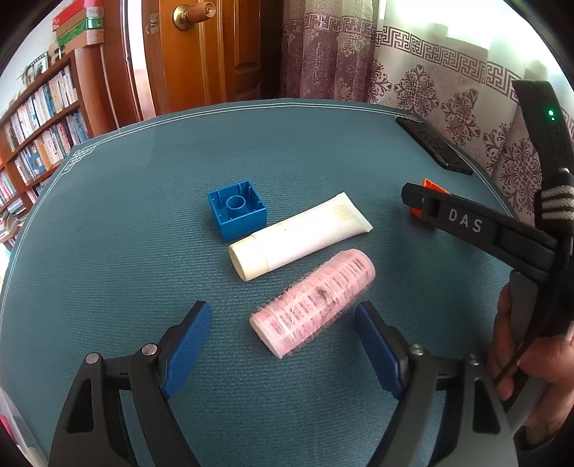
Q1. What's the distance from my viewpoint to the pink hair roller @ (312, 304)? Tell me briefly.
A1. Close to 10.2 centimetres.

Q2. Camera distance of the white tube @ (300, 235)? Answer in a sentence.
A2. I'd say 13.0 centimetres.

Q3. From the camera's viewpoint, is the blue brick @ (238, 209) closer in than the surface at (304, 202)? Answer yes or no.
A3. Yes

Q4. The surface at (343, 224) vs the surface at (178, 309): is the first one nearer the camera? Answer yes or no.
A4. No

Q5. What's the depth of the surface at (331, 394) in this frame? Answer in a sentence.
A5. It's roughly 9.5 centimetres from the lens.

